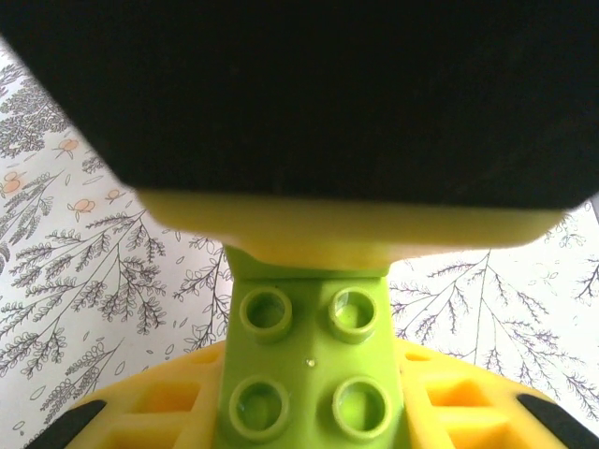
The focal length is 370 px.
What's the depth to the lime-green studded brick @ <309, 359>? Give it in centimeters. The depth is 6.3 centimeters.
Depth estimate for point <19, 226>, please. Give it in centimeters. 22.5 centimeters.
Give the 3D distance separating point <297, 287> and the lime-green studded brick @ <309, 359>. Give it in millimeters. The distance is about 14 millimeters.
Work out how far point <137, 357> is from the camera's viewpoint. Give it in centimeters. Its depth is about 17.3 centimeters.
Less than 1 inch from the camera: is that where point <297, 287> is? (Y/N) N
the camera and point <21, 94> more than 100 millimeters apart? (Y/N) Y
